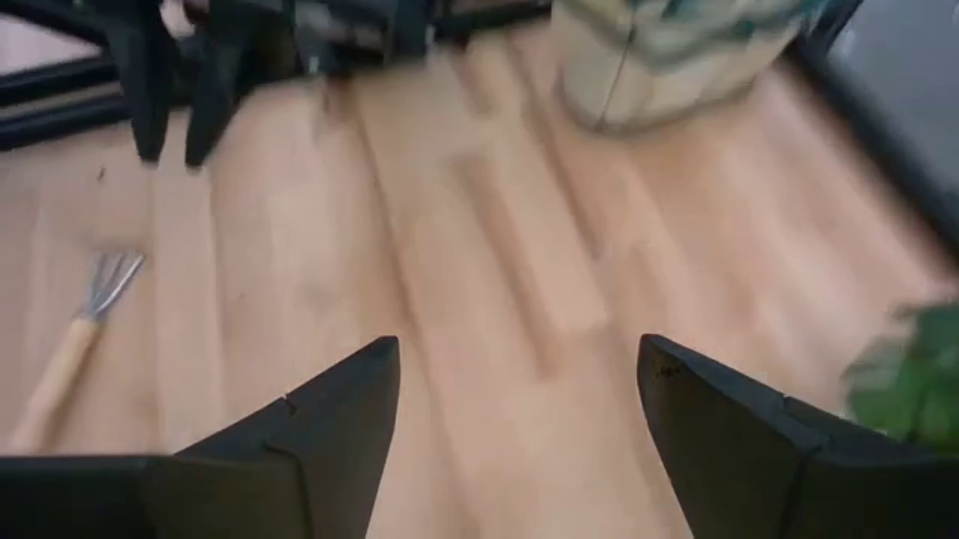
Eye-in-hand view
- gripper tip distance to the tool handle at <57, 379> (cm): 37.0
